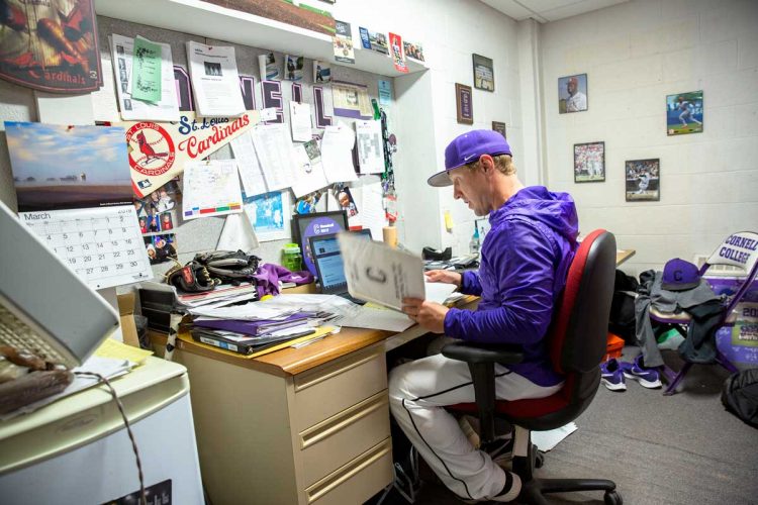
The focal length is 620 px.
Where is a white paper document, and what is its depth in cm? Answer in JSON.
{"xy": [380, 272], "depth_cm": 146.9}
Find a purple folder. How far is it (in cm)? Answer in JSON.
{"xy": [255, 324], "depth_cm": 147.4}
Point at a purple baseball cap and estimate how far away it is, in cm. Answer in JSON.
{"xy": [469, 153], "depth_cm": 161.8}
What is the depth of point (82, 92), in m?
1.42
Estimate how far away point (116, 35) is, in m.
1.67
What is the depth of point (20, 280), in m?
0.96
